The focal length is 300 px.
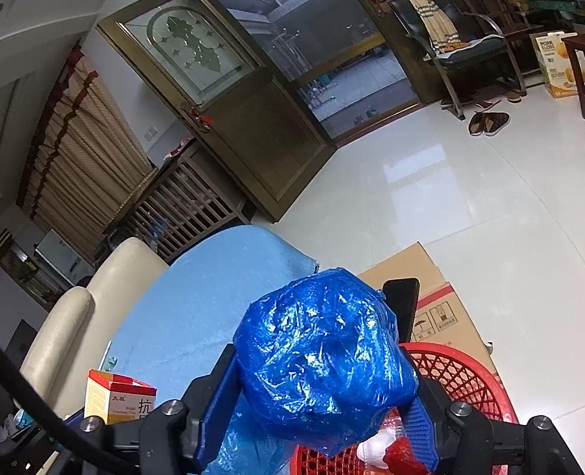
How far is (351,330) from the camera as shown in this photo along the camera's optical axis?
93 mm

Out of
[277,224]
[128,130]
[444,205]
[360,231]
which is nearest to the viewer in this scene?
[444,205]

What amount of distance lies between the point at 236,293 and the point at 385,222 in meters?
1.090

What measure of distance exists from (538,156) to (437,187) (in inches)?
23.31

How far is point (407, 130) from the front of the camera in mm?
2058

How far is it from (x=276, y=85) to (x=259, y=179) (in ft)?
2.742

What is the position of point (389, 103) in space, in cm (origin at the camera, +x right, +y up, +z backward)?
(89.0, 128.4, -247.4)

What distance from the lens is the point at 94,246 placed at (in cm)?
360.7

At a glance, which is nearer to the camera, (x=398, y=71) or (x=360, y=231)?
(x=360, y=231)

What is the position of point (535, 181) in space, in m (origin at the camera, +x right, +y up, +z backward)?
(1.070, 0.287, -0.974)

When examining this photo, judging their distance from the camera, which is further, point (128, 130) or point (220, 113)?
point (128, 130)

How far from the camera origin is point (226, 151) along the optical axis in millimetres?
1948

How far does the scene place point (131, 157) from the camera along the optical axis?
9.159 ft

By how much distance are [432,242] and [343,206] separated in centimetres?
74.7

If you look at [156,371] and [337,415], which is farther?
[156,371]

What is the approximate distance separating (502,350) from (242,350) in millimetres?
897

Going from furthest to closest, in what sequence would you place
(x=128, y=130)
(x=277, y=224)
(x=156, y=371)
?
(x=128, y=130) → (x=277, y=224) → (x=156, y=371)

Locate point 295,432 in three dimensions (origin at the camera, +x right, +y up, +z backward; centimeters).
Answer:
(0.0, -6.7, -8.5)

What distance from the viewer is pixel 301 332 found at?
0.095 metres

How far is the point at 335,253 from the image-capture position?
5.002 ft

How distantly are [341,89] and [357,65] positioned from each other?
0.288 metres

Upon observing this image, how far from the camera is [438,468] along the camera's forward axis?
5.2cm

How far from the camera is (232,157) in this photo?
77.67 inches
